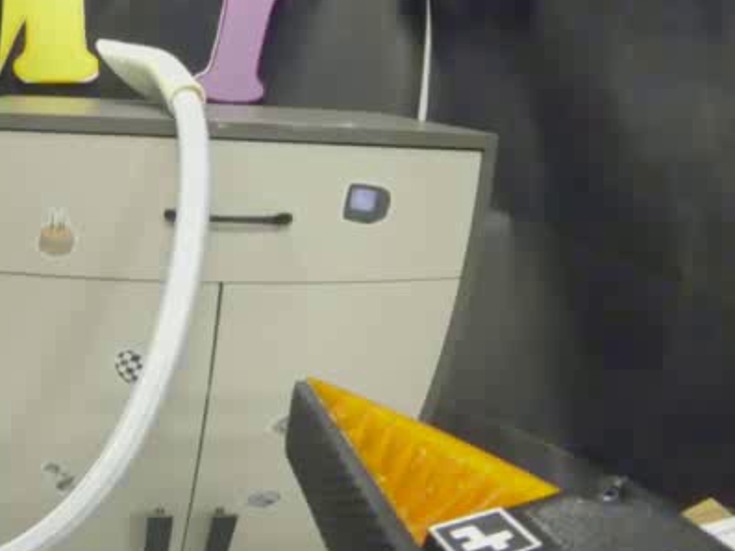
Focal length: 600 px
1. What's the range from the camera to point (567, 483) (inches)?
That's 36.2 in.
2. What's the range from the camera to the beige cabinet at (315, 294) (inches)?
That's 23.2 in.
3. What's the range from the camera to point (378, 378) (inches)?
That's 26.2 in.
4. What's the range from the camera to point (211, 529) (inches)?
That's 26.5 in.
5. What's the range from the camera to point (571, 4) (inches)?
That's 29.3 in.
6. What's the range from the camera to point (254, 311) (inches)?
That's 22.6 in.
